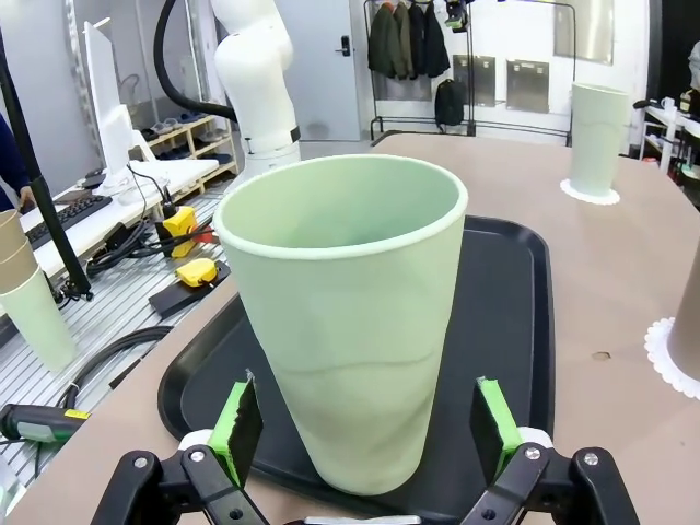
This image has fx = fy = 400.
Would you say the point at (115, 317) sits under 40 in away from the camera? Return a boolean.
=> True
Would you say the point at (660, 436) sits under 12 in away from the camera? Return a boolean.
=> True
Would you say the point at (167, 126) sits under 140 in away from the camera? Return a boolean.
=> True
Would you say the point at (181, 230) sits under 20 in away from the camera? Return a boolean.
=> False
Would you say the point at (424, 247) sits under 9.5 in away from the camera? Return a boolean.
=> True
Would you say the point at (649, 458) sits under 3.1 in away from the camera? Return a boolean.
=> False
